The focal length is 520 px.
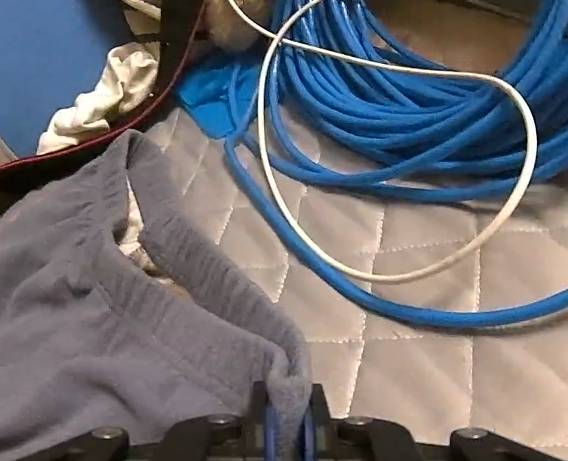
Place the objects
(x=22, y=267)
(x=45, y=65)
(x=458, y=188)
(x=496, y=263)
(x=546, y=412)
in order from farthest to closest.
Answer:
1. (x=45, y=65)
2. (x=22, y=267)
3. (x=458, y=188)
4. (x=496, y=263)
5. (x=546, y=412)

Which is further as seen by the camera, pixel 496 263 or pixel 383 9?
pixel 383 9

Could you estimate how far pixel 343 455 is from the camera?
3.60 inches

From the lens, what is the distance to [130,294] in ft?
0.74

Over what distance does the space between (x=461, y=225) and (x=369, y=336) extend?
0.207 feet

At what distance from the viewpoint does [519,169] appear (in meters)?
0.20

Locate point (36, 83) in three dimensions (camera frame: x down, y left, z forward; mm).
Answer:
(-137, 225, 427)

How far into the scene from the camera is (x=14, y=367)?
0.784ft

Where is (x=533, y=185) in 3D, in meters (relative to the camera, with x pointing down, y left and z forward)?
(-0.021, -0.107, 0.208)

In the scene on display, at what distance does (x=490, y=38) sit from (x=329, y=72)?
105 millimetres

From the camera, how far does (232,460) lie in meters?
0.09

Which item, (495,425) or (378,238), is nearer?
(495,425)

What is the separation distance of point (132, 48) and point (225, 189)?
222 mm

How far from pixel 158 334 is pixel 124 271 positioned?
0.05 metres

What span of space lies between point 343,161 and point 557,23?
5.37 inches

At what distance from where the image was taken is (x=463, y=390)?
0.16 m

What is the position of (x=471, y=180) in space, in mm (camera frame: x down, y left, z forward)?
(-23, -83, 221)

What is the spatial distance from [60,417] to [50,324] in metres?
0.08

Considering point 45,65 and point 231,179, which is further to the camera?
point 45,65

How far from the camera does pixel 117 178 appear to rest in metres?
0.33

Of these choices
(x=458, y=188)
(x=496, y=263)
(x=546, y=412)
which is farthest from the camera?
(x=458, y=188)

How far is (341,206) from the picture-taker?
0.25 meters

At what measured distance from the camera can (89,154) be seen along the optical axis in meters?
0.41
